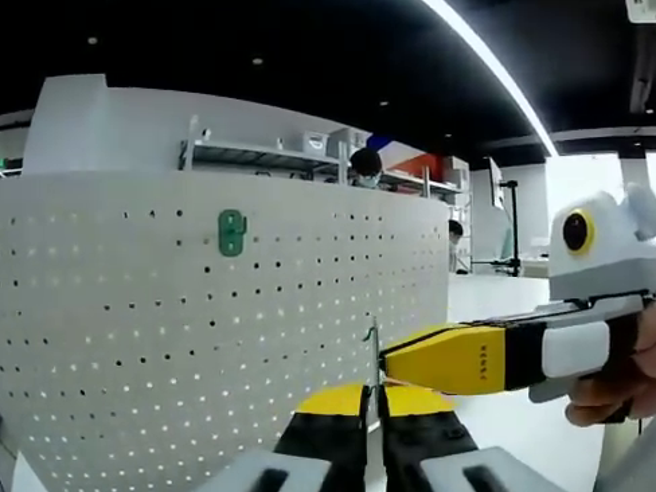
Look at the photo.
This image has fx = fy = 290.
[request] the spot at pixel (457,402) vs the spot at pixel (472,166), which is further away
[reply] I'd go with the spot at pixel (472,166).
[request] depth of the spot at pixel (293,167)
[reply] Close to 298 cm.
[request] Who's closer to the camera, the spot at pixel (194,104) or the spot at pixel (246,127)?
[reply] It's the spot at pixel (194,104).
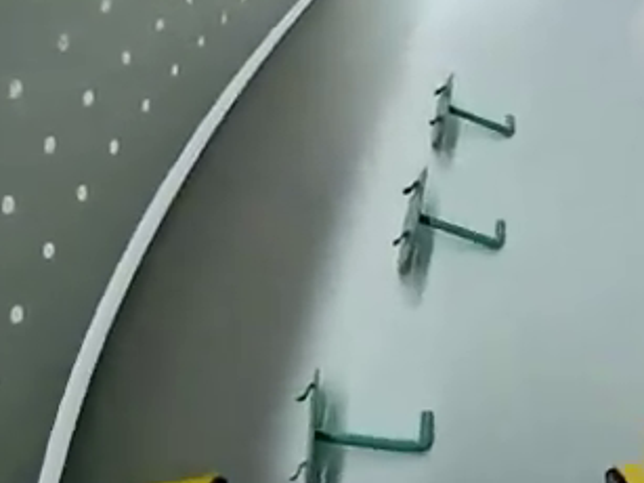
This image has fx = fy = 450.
[request] the spot at pixel (80,341) vs the spot at pixel (296,7), which is further away
[reply] I'd go with the spot at pixel (296,7).
[request] depth of the spot at pixel (101,9)
[reply] Close to 14 cm.
[request] Who's closer to the camera, the spot at pixel (53,345) or the spot at pixel (607,28)?
[reply] It's the spot at pixel (53,345).
